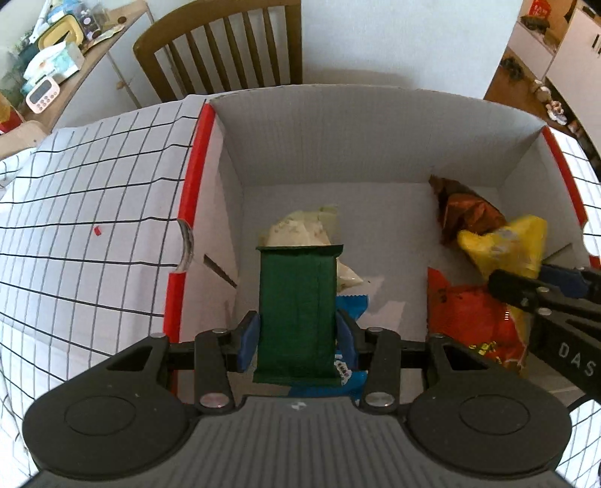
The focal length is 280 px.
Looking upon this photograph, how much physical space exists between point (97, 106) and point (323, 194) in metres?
0.60

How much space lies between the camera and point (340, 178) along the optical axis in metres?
0.25

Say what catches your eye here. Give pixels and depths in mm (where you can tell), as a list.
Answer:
- dark green snack packet (297, 300): 159 mm
- cluttered sideboard (56, 56)
- checked tablecloth (94, 225): 268 mm
- blue packet (351, 304)
- white cardboard box (195, 169): 150 mm
- pale white-green packet (301, 229): 197 mm

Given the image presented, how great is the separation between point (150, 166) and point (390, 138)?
0.26 m

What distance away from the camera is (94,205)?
0.28m

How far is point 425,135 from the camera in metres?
0.20

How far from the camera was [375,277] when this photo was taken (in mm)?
226

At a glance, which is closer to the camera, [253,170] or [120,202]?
[253,170]

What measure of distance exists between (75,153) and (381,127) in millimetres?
434

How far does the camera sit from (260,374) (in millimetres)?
151

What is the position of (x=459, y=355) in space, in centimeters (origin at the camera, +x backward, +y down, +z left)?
(-7.6, 3.4, -5.3)

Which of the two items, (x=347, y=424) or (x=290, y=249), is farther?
(x=290, y=249)

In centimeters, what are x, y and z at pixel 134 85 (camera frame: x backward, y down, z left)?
(-59.3, -46.6, 45.9)

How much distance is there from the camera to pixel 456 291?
0.17 meters

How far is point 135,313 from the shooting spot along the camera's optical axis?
229 mm

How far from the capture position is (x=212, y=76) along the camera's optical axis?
67.9 cm

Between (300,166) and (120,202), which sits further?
(120,202)

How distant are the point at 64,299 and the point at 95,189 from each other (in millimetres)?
144
